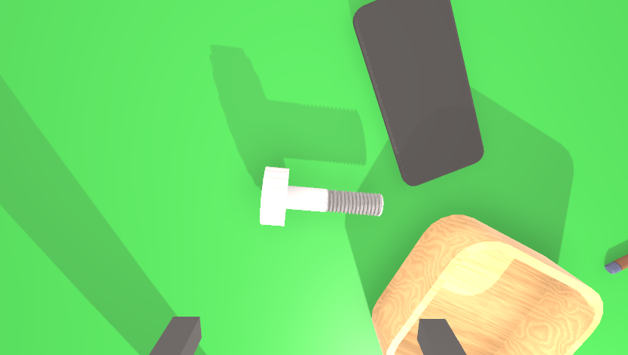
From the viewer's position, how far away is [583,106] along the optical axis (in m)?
0.275

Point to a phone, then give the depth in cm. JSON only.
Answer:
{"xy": [420, 84], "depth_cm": 25.4}

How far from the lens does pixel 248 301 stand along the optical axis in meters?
0.314

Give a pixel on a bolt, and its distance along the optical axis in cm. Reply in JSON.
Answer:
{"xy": [309, 198], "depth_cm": 25.1}

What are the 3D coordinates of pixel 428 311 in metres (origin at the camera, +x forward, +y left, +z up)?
(0.326, -0.120, -0.141)

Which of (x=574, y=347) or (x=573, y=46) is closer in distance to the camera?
(x=573, y=46)

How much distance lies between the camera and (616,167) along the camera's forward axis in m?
0.294

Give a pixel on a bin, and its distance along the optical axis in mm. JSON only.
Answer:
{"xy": [485, 296], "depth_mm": 325}

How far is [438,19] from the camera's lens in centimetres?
24.0

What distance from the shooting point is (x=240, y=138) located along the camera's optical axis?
0.874 feet

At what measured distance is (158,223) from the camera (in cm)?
28.5

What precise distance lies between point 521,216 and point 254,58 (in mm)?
290

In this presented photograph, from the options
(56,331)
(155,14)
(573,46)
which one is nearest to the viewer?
(155,14)

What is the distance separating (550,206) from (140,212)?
38.9cm

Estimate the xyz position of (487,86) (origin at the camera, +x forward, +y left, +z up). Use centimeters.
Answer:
(26.6, -14.9, 7.8)

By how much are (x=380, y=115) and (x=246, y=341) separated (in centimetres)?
26.8

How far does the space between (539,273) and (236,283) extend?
12.28 inches

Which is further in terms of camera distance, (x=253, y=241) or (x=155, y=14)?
(x=253, y=241)

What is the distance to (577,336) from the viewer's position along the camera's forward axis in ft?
0.935

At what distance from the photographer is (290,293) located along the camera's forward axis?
314 millimetres
